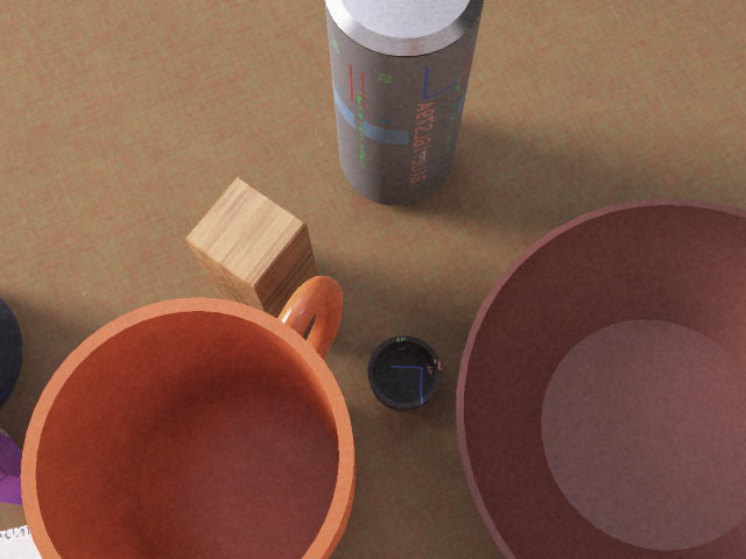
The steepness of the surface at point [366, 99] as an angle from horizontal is 90 deg.
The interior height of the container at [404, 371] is 10 millimetres.
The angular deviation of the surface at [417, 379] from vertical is 90 deg.
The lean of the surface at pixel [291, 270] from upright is 0 deg.
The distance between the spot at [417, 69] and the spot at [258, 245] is 87 millimetres.
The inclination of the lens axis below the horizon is 72 deg.
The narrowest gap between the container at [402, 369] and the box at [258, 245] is 41 millimetres.
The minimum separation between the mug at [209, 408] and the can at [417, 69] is 59 millimetres.
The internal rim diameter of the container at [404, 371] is 27 millimetres.
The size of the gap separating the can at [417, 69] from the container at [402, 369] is 63 millimetres.
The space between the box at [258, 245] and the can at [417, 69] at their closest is 44 millimetres.
